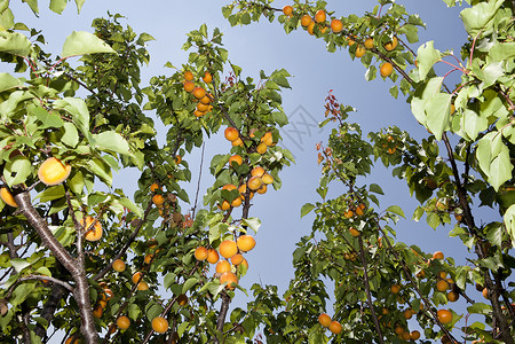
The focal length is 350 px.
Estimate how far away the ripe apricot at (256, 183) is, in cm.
219.5
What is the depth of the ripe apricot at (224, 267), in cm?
208.4
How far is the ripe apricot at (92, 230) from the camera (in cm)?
166.8
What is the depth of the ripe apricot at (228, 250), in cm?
201.4
